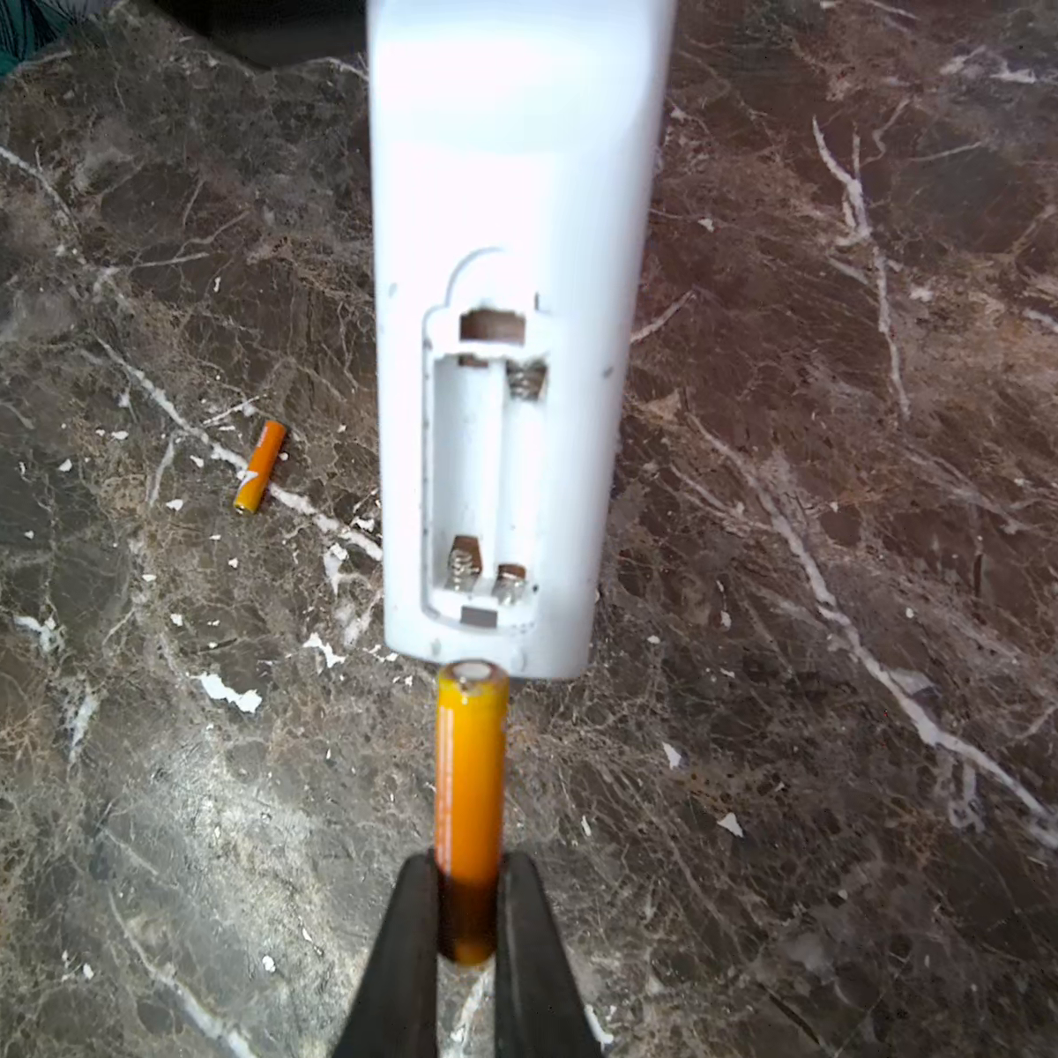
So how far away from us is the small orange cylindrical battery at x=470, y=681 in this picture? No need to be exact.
around 8 cm

